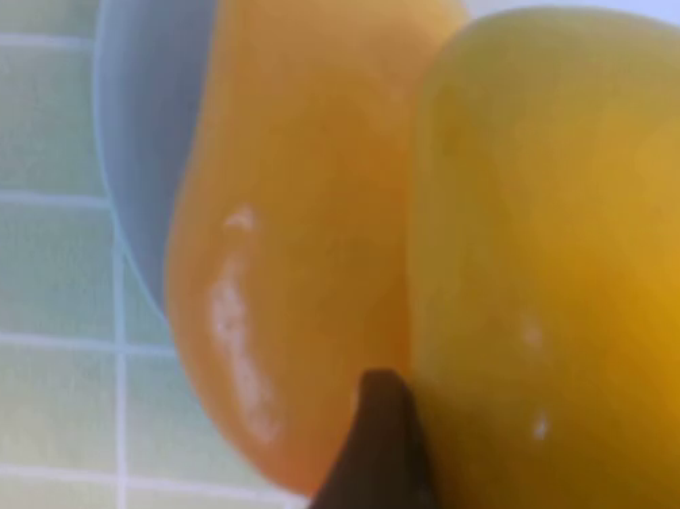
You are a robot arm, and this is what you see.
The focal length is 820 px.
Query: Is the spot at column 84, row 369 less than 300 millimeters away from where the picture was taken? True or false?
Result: True
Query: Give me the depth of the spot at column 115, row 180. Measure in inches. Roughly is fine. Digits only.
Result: 8
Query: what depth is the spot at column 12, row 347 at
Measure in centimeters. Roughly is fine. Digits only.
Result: 23
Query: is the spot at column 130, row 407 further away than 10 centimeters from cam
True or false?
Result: True
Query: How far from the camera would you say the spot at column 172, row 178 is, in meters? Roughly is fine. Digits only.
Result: 0.20
